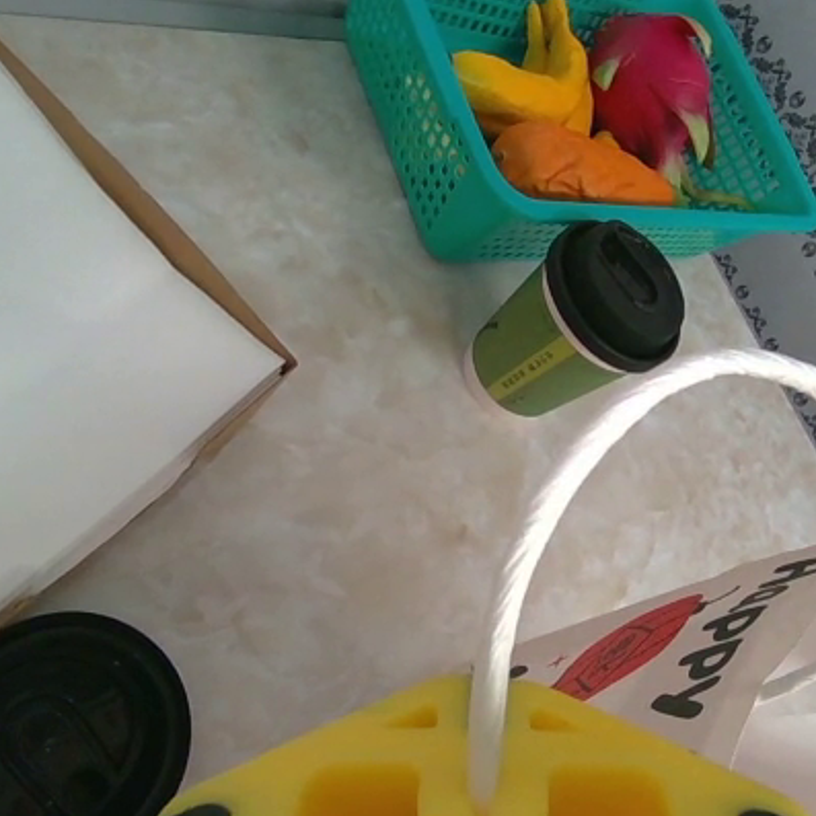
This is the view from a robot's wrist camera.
[request] If this photo were mirrored left to right, would the black lid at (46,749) end up on the left half?
(a) yes
(b) no
[reply] b
[request] Would the centre of the photo get closer to the black lid if the black lid were nudged slightly rightward?
(a) no
(b) yes
[reply] b
